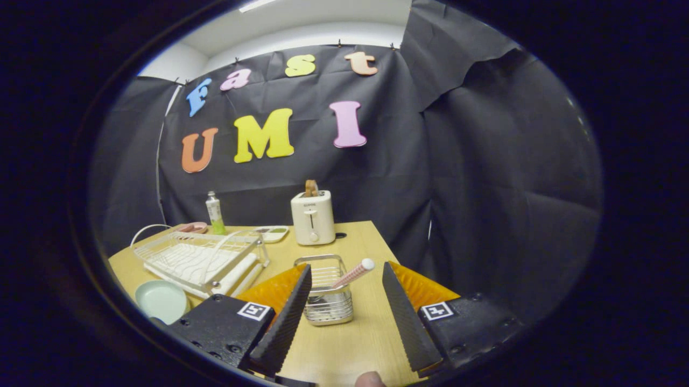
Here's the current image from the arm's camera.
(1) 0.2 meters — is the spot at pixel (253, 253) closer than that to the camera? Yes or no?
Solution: No
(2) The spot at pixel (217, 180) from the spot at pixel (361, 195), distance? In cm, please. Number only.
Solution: 81.5
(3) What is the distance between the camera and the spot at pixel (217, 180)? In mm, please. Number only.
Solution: 755
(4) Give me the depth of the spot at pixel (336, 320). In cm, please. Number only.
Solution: 18.0
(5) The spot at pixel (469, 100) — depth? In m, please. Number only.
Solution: 0.427
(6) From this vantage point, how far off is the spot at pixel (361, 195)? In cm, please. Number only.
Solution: 88.7
